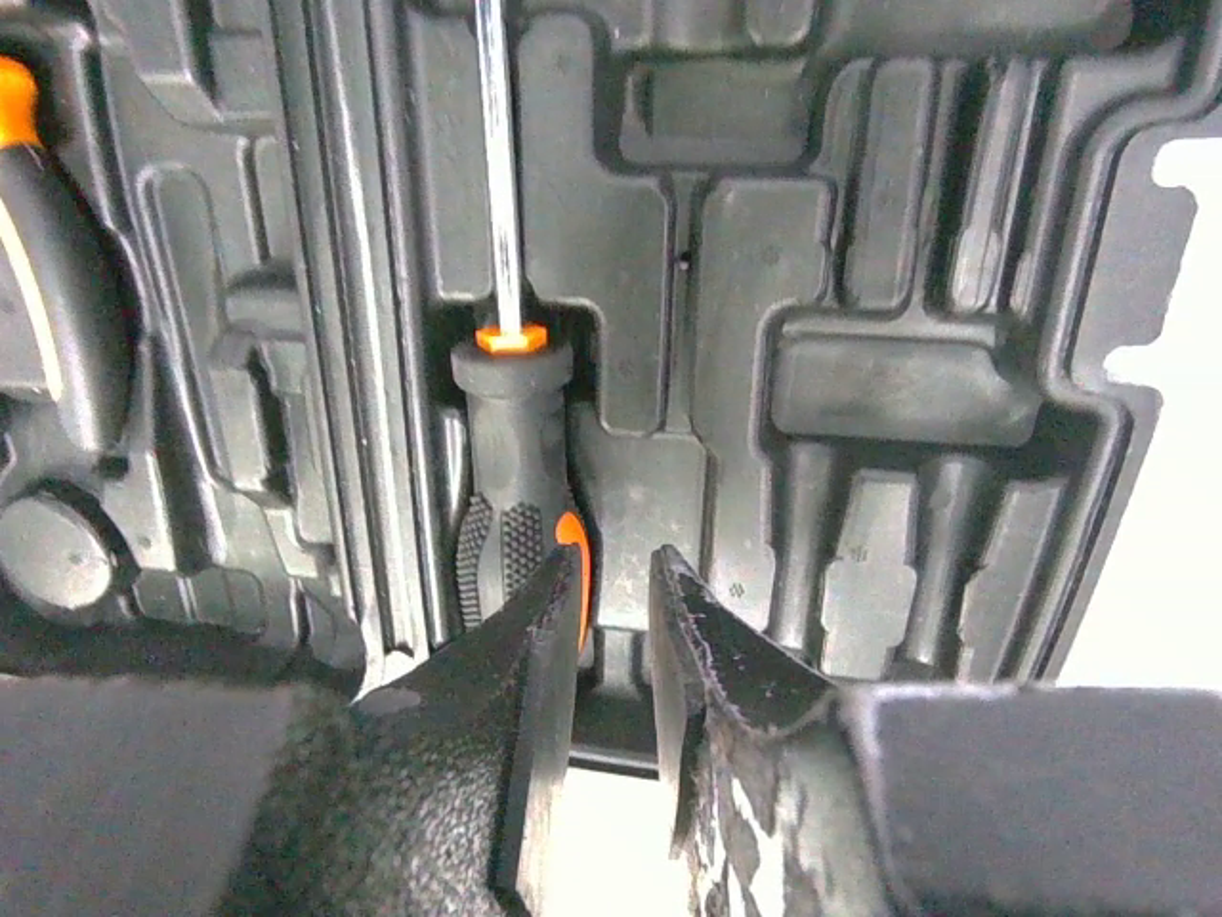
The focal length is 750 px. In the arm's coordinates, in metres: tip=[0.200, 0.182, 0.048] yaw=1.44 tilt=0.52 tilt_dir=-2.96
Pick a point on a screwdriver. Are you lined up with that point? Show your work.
Screwdriver: pixel (510, 371)
Spot straight below the gripper: (630, 520)
Offset right in the image ≈ -0.024 m
Offset up in the image ≈ 0.034 m
Image right, in the arm's axes = (cos(yaw), sin(yaw)) = (cos(1.44), sin(1.44)) = (0.130, 0.991)
Image up, in the arm's axes = (-sin(yaw), cos(yaw)) = (-0.991, 0.130)
Move = offset right * image right + offset up * image up = -0.024 * (0.130, 0.991) + 0.034 * (-0.991, 0.130) = (-0.037, -0.019) m
Goal = tip + move = (0.200, 0.182) + (-0.037, -0.019) = (0.163, 0.163) m
Length of the move = sqrt((-0.037)^2 + (-0.019)^2) = 0.042 m
Lined up (within 0.02 m)? 0.042 >= 0.02, so no
